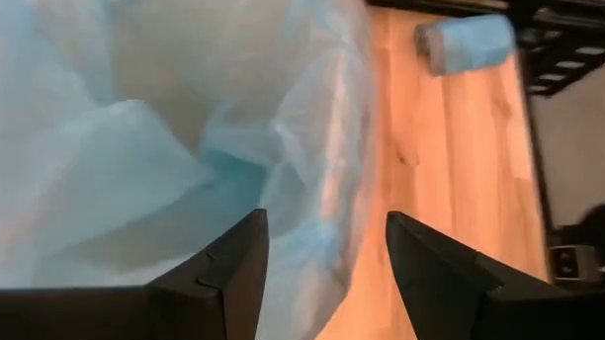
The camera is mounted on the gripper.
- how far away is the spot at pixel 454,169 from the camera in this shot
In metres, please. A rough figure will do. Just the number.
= 0.48
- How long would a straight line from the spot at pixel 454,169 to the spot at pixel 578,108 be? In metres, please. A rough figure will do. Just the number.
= 1.37
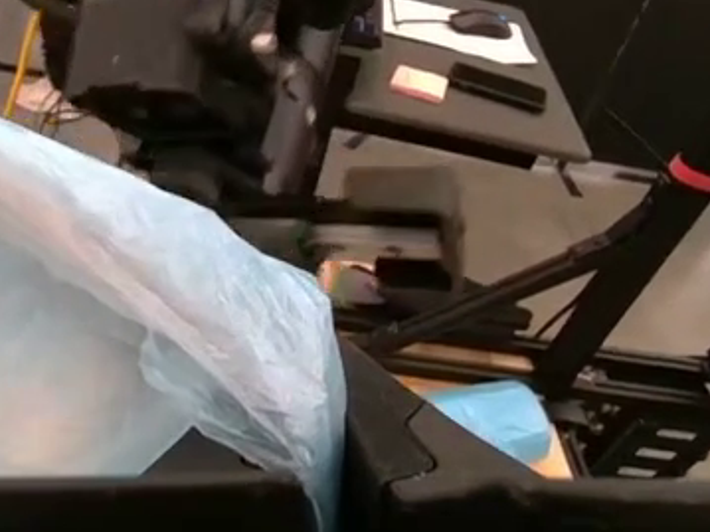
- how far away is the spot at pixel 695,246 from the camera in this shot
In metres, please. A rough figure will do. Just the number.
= 2.65
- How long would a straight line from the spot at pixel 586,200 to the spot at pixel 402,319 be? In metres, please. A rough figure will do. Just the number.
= 2.19
